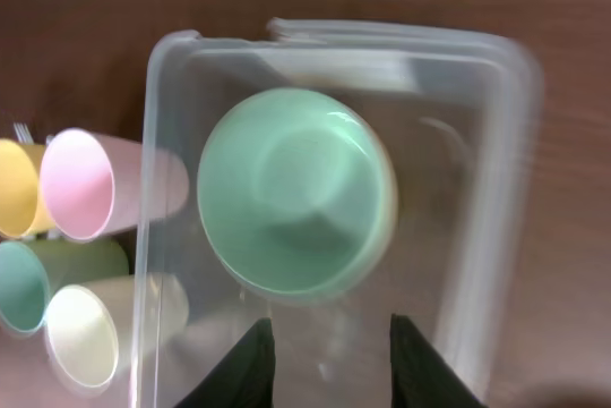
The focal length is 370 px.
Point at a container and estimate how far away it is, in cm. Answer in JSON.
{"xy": [452, 245], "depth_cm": 24.3}
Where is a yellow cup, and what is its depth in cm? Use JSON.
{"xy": [8, 169], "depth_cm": 30.7}
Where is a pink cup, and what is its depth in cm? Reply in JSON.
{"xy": [92, 160], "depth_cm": 28.4}
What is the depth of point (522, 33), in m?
0.219
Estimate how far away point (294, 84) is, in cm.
24.2
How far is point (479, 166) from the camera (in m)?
0.233
